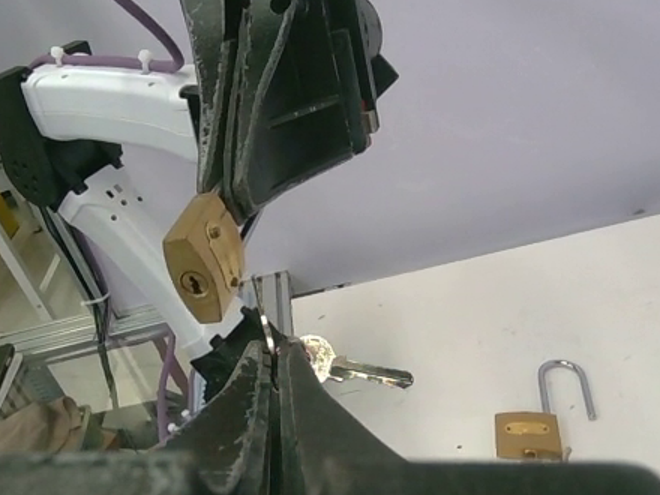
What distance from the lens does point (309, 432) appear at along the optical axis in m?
0.086

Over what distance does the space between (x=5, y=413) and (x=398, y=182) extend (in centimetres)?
66.6

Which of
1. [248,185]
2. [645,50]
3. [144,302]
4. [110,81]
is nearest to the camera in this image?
[248,185]

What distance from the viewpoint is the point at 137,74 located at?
0.422 meters

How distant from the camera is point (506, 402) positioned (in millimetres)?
604

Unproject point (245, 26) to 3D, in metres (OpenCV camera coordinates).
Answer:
(-0.031, -0.080, 0.215)

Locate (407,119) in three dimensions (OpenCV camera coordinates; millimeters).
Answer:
(102, -171, 810)

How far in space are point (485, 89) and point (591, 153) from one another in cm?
19.5

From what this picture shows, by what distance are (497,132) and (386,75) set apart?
54.5 cm

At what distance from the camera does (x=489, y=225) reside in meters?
0.911

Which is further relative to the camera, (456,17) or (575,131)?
(575,131)

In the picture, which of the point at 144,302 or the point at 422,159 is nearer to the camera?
the point at 422,159

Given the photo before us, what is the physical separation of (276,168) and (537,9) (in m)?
0.662

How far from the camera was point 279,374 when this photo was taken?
0.116 meters

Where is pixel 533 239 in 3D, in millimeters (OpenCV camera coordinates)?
(312, -11, 932)

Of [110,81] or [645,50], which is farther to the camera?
[645,50]

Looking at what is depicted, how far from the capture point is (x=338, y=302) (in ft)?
2.671

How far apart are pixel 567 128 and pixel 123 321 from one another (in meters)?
0.708

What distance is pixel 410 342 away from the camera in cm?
71.1

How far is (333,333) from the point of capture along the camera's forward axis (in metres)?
0.754

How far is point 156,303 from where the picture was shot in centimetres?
54.8

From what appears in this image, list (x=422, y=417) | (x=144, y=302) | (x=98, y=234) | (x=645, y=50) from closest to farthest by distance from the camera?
(x=98, y=234) → (x=422, y=417) → (x=645, y=50) → (x=144, y=302)

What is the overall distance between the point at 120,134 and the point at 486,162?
0.565 meters
